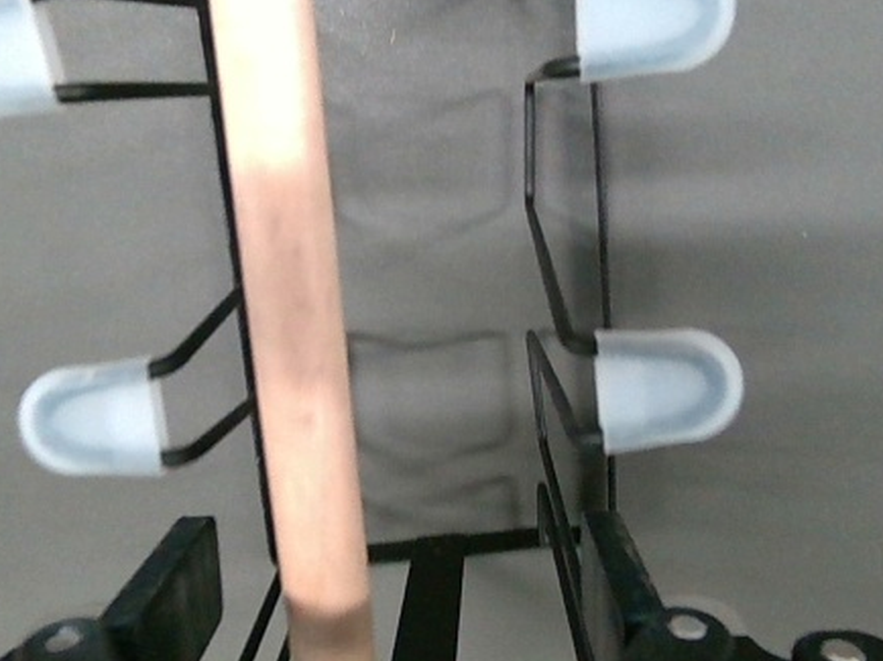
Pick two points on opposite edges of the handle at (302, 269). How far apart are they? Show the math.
True size ≈ 1.3 cm
Endpoints: (241, 276), (338, 266)
Apparent size = √((338 − 241)² + (276 − 266)²) = 98 px
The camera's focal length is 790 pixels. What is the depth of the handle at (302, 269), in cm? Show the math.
Distance from the camera = focal length × true size ÷ apparent size = 790 × 1.3 ÷ 98 = 10.5 cm
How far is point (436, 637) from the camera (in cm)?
25.1
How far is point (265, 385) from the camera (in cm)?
11.1
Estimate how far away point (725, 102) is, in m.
0.270
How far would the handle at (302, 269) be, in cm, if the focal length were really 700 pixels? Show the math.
Distance from the camera = focal length × true size ÷ apparent size = 700 × 1.3 ÷ 98 = 9.3 cm
